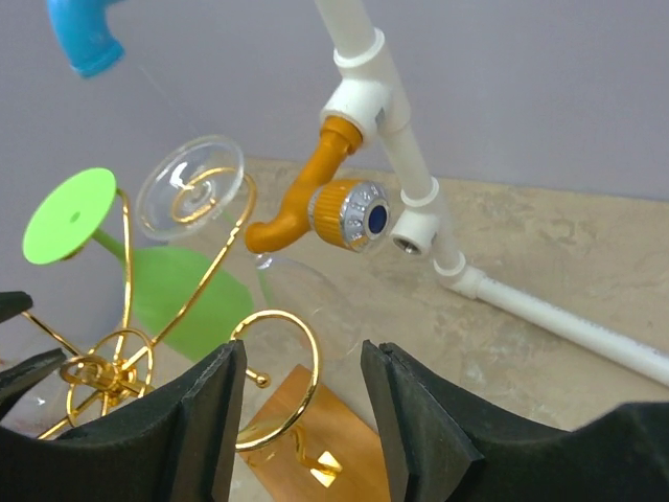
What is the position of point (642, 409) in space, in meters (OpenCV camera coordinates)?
(0.023, 0.012, 0.035)

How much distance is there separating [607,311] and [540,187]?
16.8 cm

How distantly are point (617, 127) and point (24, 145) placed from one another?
68.9 centimetres

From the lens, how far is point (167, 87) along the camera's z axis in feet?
2.326

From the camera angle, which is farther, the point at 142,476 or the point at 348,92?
the point at 348,92

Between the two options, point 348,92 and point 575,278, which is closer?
point 348,92

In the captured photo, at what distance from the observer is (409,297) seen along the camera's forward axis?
1.786 ft

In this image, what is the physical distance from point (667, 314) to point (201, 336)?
0.428m

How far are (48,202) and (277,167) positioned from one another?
474mm

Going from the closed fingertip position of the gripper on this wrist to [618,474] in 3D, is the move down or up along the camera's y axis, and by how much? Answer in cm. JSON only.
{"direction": "up", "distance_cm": 2.0}

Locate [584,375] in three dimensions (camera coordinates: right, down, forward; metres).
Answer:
(0.236, 0.118, 0.435)

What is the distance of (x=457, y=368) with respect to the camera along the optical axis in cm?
48.2

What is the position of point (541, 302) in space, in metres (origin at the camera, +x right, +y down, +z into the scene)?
(0.206, 0.052, 0.460)

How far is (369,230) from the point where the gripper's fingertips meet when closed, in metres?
0.106

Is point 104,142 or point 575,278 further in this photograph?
point 104,142

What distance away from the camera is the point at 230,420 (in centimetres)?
11.9

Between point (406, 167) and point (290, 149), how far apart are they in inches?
15.50

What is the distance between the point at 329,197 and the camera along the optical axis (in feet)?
0.789

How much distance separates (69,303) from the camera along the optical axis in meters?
0.659

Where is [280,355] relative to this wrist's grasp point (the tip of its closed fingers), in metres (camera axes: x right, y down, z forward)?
(-0.059, 0.093, 0.421)

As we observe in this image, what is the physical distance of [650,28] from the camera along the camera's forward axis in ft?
1.179

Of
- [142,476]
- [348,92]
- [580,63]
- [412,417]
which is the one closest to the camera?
[142,476]

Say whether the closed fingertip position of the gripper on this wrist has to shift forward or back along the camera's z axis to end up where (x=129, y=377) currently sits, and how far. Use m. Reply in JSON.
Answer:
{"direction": "forward", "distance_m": 0.085}

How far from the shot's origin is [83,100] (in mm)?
624

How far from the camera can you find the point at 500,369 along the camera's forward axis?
1.528 feet

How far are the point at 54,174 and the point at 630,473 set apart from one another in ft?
2.356

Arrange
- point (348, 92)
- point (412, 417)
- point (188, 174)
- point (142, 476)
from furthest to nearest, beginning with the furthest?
point (348, 92)
point (188, 174)
point (412, 417)
point (142, 476)
